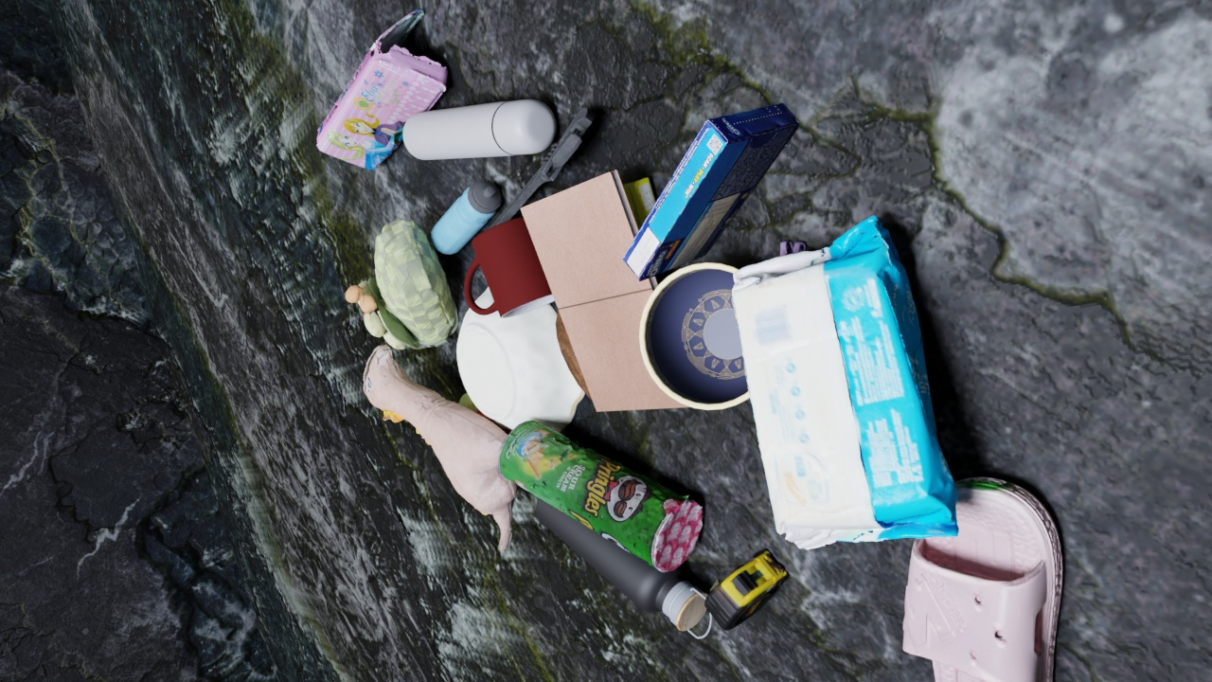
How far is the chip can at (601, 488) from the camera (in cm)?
86.4
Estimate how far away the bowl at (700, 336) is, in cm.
68.8
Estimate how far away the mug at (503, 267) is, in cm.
88.3
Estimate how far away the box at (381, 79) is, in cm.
101.6
